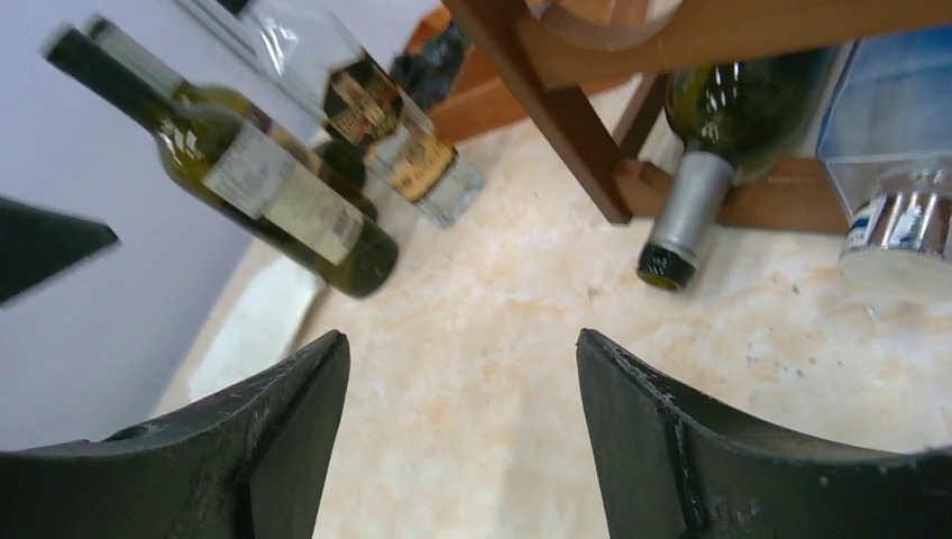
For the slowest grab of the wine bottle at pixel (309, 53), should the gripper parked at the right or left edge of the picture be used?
Right.

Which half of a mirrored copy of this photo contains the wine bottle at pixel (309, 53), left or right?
Right.

